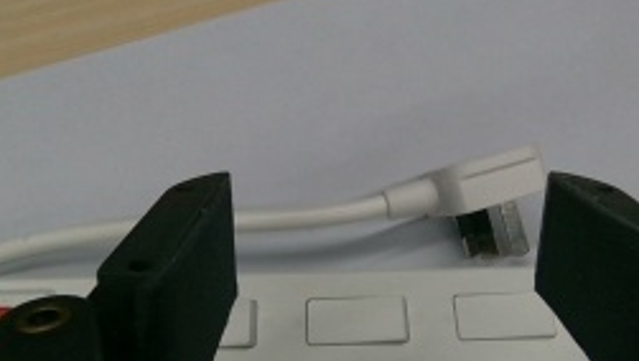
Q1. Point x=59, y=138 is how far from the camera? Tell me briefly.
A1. Its depth is about 221 millimeters.

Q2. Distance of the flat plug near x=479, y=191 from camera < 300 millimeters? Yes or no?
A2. Yes.

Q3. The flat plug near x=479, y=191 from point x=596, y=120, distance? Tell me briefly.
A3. Looks like 88 millimeters.

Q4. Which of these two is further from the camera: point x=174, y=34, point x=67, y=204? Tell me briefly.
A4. Point x=174, y=34 sits farther back.

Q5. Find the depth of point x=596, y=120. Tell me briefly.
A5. Point x=596, y=120 sits about 224 millimeters away.

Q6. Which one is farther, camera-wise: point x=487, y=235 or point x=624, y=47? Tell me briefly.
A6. Farther: point x=624, y=47

